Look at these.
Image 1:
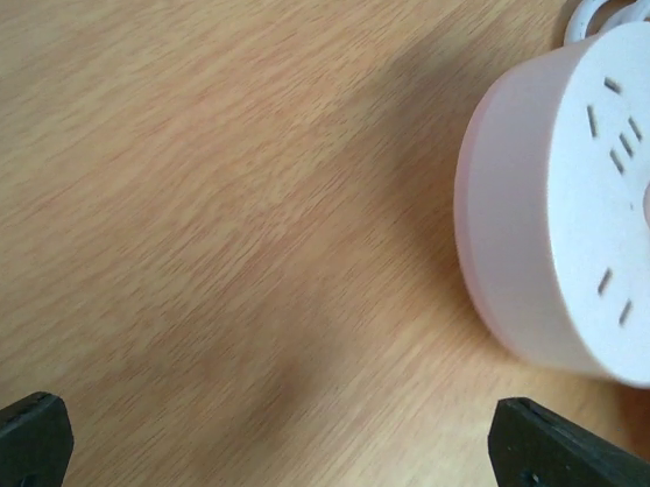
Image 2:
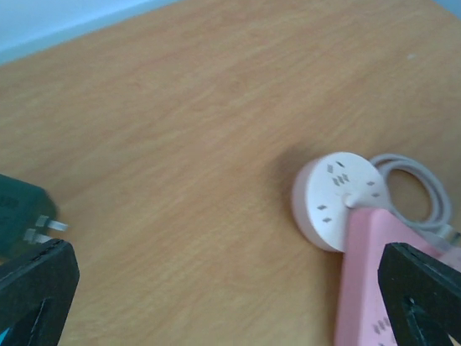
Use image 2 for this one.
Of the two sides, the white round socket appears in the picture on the right.
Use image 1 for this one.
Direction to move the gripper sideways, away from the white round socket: left.
